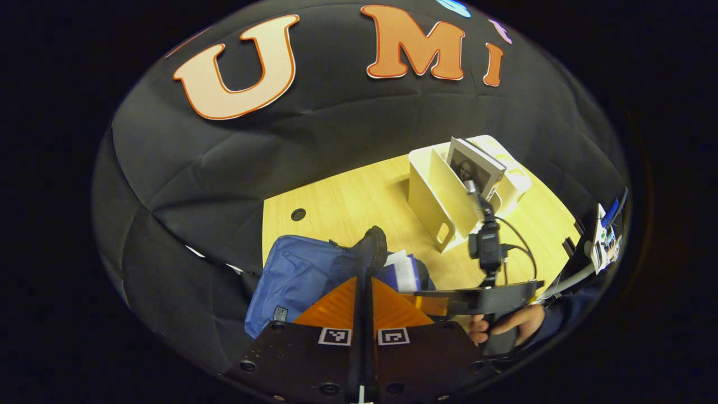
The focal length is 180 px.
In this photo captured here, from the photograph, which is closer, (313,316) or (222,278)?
(313,316)

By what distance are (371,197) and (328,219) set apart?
164mm

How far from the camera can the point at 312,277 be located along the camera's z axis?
33.4cm

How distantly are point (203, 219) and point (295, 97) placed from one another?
1.838 feet

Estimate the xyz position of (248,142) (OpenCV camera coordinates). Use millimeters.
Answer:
(-313, -202, 415)

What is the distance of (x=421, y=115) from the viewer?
0.53 m

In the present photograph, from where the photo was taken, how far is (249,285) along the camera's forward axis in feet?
2.09

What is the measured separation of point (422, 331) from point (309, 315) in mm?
62

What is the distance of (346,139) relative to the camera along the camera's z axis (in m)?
0.54

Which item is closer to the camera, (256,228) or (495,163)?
(495,163)

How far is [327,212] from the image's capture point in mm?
593

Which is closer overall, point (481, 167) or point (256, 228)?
point (481, 167)

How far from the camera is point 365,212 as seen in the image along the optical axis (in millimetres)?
573

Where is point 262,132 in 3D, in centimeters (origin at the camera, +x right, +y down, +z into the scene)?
(-26.5, -23.0, 40.9)

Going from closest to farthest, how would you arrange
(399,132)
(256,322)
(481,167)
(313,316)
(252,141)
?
1. (313,316)
2. (256,322)
3. (481,167)
4. (252,141)
5. (399,132)

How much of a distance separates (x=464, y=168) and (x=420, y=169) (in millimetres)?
137

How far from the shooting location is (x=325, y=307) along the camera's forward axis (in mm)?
92

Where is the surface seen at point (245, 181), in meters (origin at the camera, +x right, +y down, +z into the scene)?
(-0.386, -0.092, 0.523)

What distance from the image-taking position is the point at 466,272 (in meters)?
0.39

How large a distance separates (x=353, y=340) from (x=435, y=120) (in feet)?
2.35

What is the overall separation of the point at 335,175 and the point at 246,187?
0.34 m

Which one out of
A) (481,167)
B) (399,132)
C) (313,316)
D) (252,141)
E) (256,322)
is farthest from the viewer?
(399,132)

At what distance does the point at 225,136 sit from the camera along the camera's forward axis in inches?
13.97
